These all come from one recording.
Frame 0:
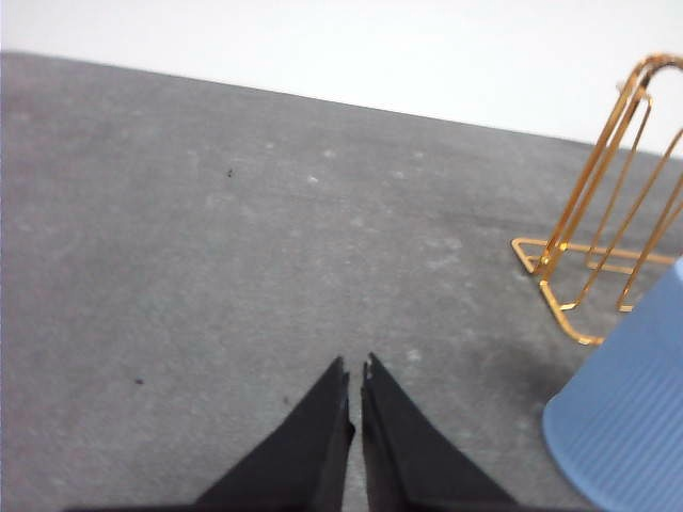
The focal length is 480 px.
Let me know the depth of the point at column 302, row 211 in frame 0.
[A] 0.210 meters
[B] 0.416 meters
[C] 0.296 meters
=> B
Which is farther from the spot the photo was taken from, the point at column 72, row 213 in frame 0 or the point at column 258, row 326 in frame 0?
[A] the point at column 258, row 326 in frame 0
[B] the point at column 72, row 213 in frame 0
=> B
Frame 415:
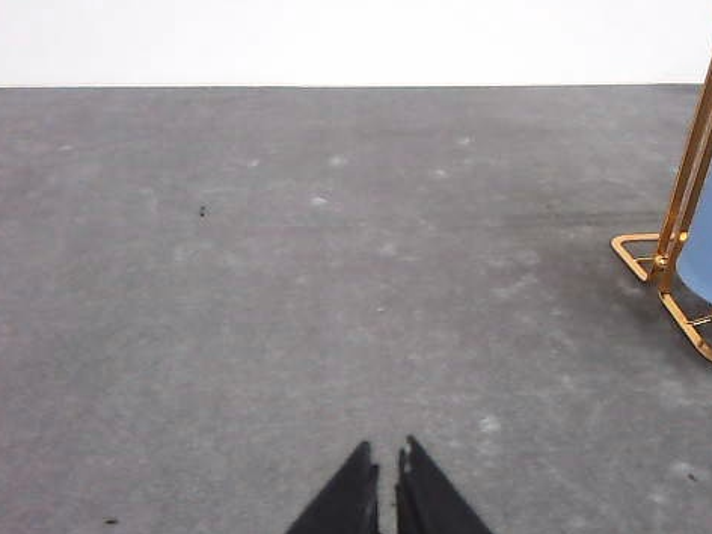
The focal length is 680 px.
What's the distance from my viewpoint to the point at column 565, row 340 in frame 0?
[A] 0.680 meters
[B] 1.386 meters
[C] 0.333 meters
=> C
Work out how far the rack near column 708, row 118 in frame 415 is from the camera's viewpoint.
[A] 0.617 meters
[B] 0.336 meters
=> B
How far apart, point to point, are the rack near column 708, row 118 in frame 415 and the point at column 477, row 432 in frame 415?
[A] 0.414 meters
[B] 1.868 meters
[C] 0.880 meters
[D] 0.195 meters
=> D
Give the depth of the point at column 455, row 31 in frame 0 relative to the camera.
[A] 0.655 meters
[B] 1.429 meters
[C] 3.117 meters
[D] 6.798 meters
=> A
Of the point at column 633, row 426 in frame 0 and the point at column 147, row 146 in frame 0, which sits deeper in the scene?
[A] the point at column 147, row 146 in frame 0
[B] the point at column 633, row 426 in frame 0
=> A
